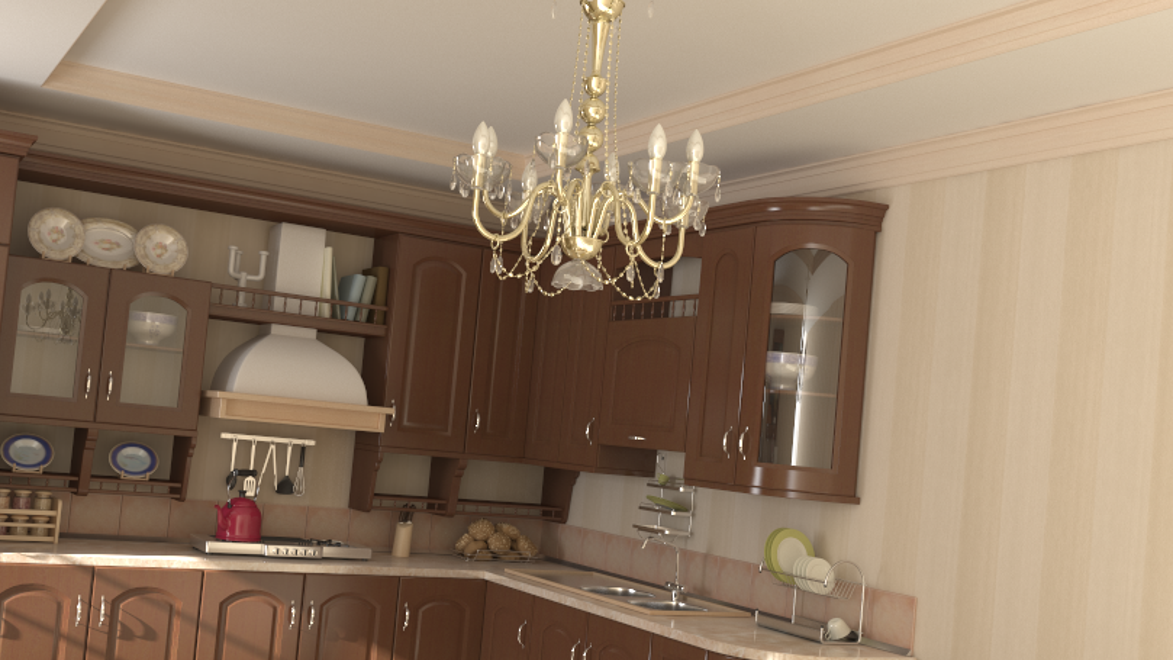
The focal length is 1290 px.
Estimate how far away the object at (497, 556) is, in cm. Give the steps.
Edge pixels: (455, 552), (540, 556)
Physical size ≈ 38.6 cm
Size in pixels = √((540 − 455)² + (556 − 552)²) = 85 px
Depth = focal length × physical size ÷ size in pixels = 1290 × 38.6 ÷ 85 = 585.8 cm
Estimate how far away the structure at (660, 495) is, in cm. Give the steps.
Edge pixels: (666, 453), (642, 545)
Physical size ≈ 38.9 cm
Size in pixels = √((666 − 642)² + (545 − 453)²) = 95 px
Depth = focal length × physical size ÷ size in pixels = 1290 × 38.9 ÷ 95 = 528.2 cm
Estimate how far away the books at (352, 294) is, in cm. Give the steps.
Edge pixels: (355, 273), (344, 319)
Physical size ≈ 20.6 cm
Size in pixels = √((355 − 344)² + (319 − 273)²) = 47 px
Depth = focal length × physical size ÷ size in pixels = 1290 × 20.6 ÷ 47 = 565.4 cm
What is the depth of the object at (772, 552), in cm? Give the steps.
Edge pixels: (778, 528), (778, 580)
Physical size ≈ 18.4 cm
Size in pixels = 580 − 528 = 52 px
Depth = focal length × physical size ÷ size in pixels = 1290 × 18.4 ÷ 52 = 456.5 cm
